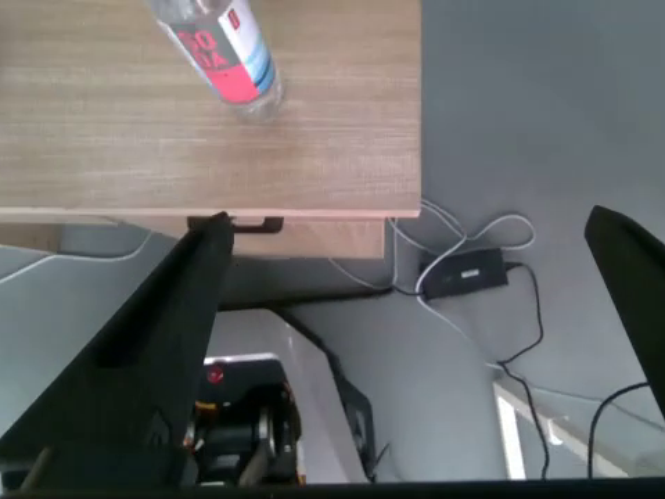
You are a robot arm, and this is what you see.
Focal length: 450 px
**Question:** How much farther away does point (657, 79) sit than point (348, 441), in cm?
**Answer:** ~15.2 cm

**Question:** is point (613, 65) further away than 60 cm from cam
Return a boolean.
**Answer:** True

**Question:** In this picture, how far from the camera is point (480, 383), in cm?
**Answer:** ~103.3 cm

